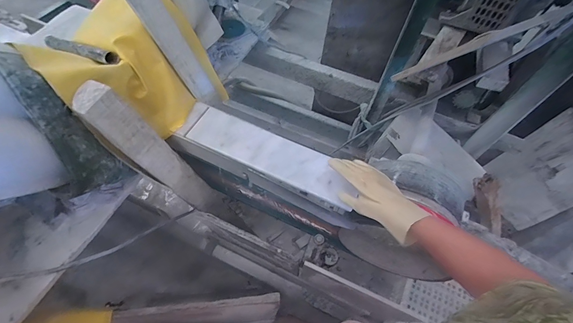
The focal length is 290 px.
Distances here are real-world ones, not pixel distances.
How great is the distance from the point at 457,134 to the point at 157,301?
131.5 cm

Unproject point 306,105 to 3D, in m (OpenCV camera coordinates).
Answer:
(0.124, -0.357, 1.826)

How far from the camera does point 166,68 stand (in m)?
0.63

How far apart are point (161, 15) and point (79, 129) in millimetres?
272

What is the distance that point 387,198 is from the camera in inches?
19.34

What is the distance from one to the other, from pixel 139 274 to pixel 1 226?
0.83 m

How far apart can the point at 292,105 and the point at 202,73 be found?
824 millimetres

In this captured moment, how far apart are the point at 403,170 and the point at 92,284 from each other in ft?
4.62

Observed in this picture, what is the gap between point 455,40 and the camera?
909 millimetres

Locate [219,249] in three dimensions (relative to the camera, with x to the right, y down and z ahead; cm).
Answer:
(-26.6, 34.9, 113.2)

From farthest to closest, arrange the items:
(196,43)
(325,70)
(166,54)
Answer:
(325,70), (196,43), (166,54)

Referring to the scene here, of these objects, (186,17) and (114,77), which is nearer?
(114,77)

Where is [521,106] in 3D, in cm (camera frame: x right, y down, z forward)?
(70.8, -16.5, 88.2)

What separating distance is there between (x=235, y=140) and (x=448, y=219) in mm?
504

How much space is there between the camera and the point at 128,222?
1.24 metres

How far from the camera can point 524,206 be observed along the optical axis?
1300mm

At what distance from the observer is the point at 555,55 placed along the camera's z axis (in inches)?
28.64

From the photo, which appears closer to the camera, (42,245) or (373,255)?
(42,245)

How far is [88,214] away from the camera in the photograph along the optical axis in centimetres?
62.1

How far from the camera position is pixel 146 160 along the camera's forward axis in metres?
0.60

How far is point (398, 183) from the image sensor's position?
0.66 meters

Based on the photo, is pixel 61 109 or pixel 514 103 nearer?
pixel 61 109

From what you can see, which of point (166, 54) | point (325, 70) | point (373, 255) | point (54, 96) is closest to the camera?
point (54, 96)
